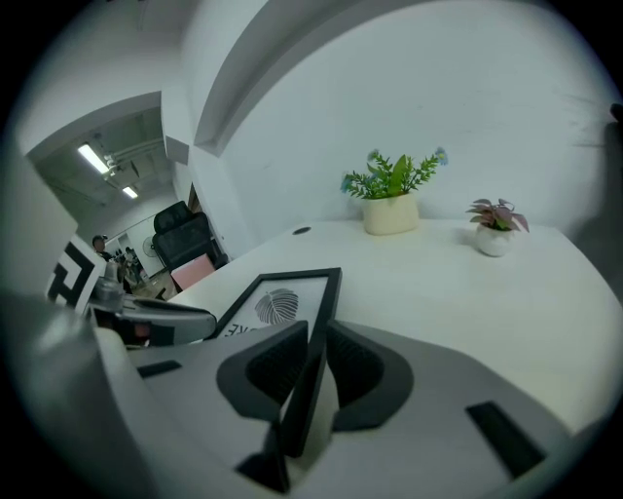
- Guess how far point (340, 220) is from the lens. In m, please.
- About 0.487 metres from the camera.
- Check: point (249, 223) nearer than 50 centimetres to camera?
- No
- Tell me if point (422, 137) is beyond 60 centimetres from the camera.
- No
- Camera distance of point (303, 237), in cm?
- Roughly 43.7 centimetres.
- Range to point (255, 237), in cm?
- 104.1 centimetres from the camera.
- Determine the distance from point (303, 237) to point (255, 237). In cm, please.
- Roughly 72.8 centimetres.
